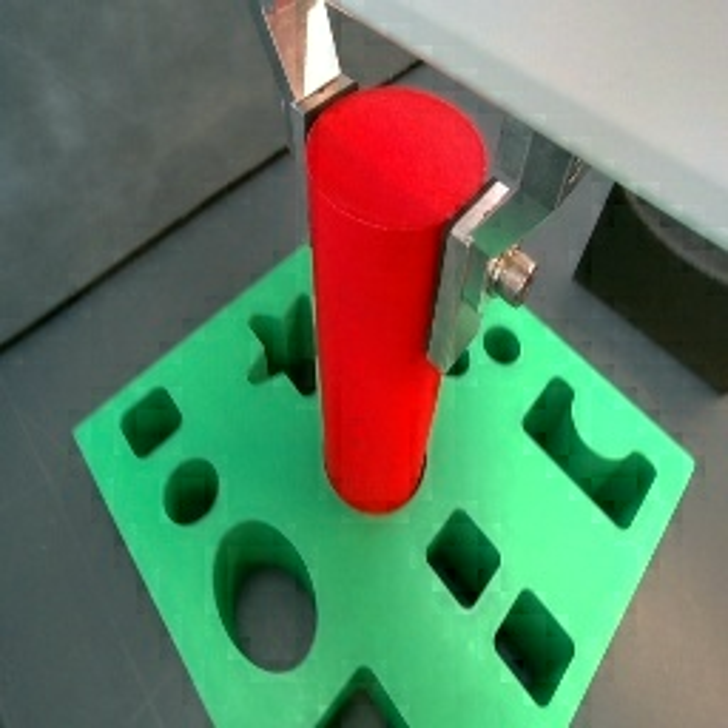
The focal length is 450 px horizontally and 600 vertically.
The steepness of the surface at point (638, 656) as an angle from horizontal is 0°.
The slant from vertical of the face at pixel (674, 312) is 0°.
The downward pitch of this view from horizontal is 53°.
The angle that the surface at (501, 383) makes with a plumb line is 90°.
